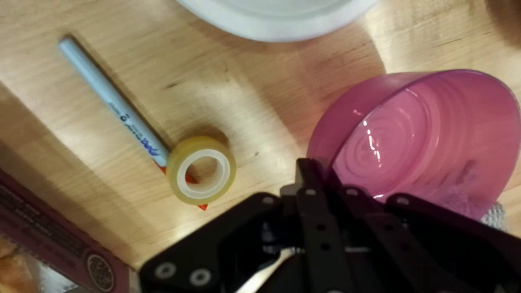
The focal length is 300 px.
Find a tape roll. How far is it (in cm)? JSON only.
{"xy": [201, 147], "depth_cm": 19.2}
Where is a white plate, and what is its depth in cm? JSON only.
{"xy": [266, 20], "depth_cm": 15.1}
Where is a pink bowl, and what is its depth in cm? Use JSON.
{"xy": [417, 135], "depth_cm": 19.9}
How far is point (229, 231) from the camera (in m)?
0.099
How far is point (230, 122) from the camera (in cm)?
20.2
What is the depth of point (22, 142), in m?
0.183
